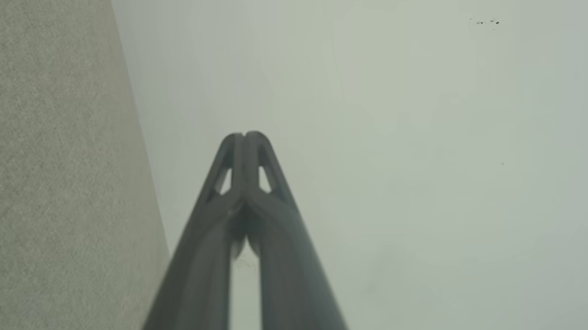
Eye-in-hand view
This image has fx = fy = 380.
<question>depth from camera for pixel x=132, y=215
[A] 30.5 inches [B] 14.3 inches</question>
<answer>[B]</answer>
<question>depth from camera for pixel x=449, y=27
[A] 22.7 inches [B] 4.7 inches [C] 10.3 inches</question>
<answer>[A]</answer>
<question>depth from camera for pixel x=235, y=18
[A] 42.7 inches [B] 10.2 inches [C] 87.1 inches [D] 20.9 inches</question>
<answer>[D]</answer>
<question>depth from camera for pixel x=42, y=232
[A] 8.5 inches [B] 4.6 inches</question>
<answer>[A]</answer>
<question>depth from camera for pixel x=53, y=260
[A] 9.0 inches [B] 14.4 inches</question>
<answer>[A]</answer>
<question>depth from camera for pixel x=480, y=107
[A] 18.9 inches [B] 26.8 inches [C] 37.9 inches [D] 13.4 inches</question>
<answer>[B]</answer>
